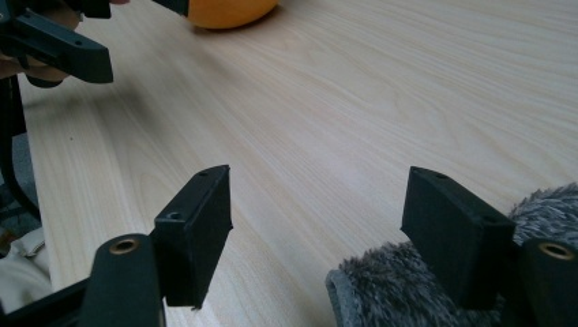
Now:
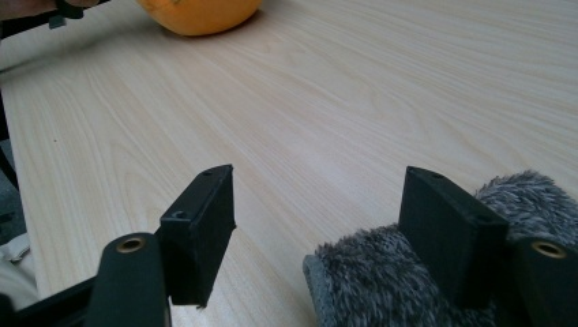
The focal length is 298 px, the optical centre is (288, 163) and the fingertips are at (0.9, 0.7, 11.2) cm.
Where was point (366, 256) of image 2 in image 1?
[396, 275]
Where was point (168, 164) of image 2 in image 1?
[183, 165]
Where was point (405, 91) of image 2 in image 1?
[430, 93]
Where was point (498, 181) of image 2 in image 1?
[539, 195]
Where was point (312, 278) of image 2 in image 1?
[339, 297]
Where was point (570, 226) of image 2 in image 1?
out of view
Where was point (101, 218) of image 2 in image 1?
[116, 220]
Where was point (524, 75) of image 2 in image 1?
[561, 77]
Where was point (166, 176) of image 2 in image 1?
[182, 178]
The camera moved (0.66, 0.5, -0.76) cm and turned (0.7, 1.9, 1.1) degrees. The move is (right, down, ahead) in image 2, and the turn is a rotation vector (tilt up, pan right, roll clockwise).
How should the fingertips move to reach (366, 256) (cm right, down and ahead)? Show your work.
In image 1: (396, 275)
Lens distortion: small
Corrected for the turn = (396, 275) rotated by (-0.7, -1.9, -1.1) degrees = (388, 276)
Parallax in x = 388 - 366 = 22 px
Pixels from centre = 388 - 288 = 100 px
Depth = (focal length * move right - pixels from centre * move ahead) / parallax = (298 * 0.66 - 100 * (-0.76)) / 22 = (196.68 - (-76)) / 22 = 272.68 / 22 = 12.4 cm
Right of the camera = (x - centre x) * depth / focal length = (366 - 288) * 12.4 / 298 = 3.2 cm
Down from the camera = (y - centre y) * depth / focal length = (256 - 163) * 12.4 / 298 = 3.9 cm
Offset = (right, down, depth) - fingertips = (3.2, 3.9, 12.4) - (0.9, 0.7, 11.2) = (2.3, 3.2, 1.2) cm
Between the fingers? no
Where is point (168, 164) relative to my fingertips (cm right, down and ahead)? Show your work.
In image 1: (183, 165)
Lens distortion: small
Corrected for the turn = (183, 165) rotated by (-0.7, -1.9, -1.1) degrees = (172, 171)
Parallax in y = 171 - 164 = 7 px, too small to triangulate
Estimated depth: about 21.1 cm
Right of the camera = (x - centre x) * depth / focal length = (168 - 288) * 21.1 / 298 = -8.5 cm
Down from the camera = (y - centre y) * depth / focal length = (164 - 163) * 21.1 / 298 = 0.1 cm
Offset = (right, down, depth) - fingertips = (-8.5, 0.1, 21.1) - (0.9, 0.7, 11.2) = (-9.4, -0.6, 9.9) cm
Between the fingers? no
